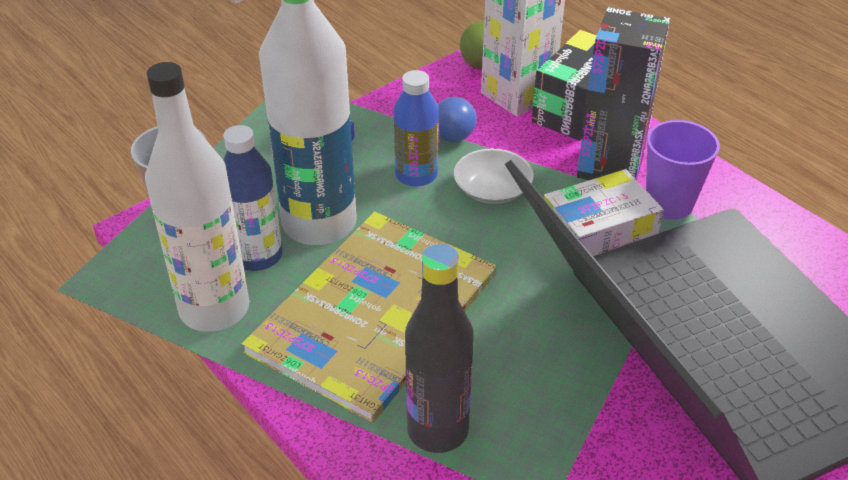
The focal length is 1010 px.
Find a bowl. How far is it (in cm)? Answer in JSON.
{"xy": [490, 175], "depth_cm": 124.2}
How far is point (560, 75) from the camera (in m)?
1.264
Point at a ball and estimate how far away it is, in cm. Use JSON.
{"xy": [455, 119], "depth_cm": 125.5}
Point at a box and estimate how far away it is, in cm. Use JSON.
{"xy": [621, 92], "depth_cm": 114.1}
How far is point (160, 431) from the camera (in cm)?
181.9
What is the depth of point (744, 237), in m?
1.150
